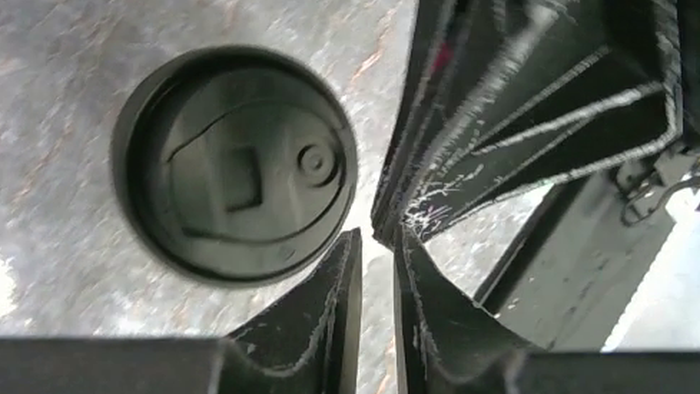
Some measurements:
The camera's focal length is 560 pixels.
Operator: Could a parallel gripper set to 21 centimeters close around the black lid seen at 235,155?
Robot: Yes
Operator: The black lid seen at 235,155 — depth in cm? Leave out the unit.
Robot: 18.6
